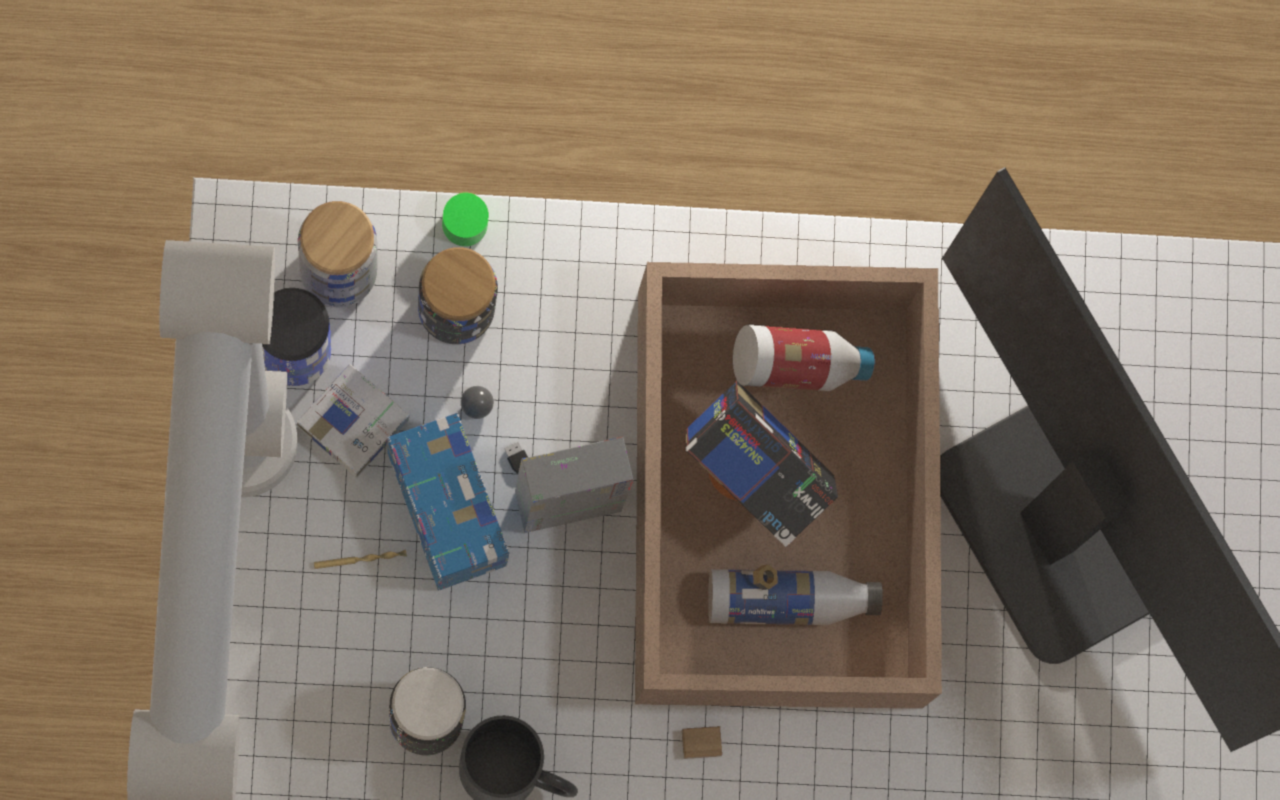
| the bottle at [789, 598] maximum length | 0.16 metres. |
| d(the jar at [338, 253], the bottle at [789, 598]) | 0.50 metres. |
| the bottle at [789, 598] grasp width | 0.05 metres. |
| the mug depth (from camera) | 3.41 metres. |
